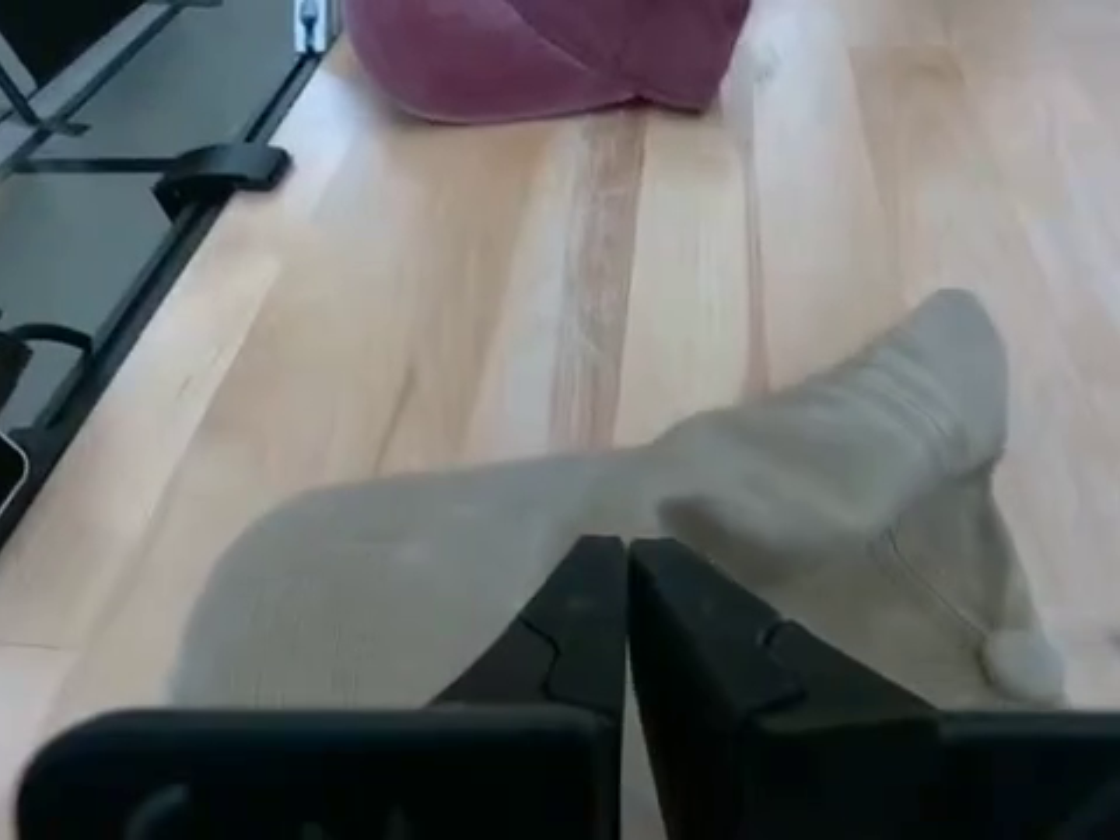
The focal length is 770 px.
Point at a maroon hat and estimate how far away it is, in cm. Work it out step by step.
Position in the image: (477, 59)
Endpoints: (362, 60), (729, 60)
Size in the image = 729 - 362 = 367 px
True size ~ 17.0 cm
Depth = focal length * true size / size in the image = 770 * 17.0 / 367 = 35.7 cm
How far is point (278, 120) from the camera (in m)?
0.39
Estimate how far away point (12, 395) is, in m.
0.25
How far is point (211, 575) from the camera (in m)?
0.22
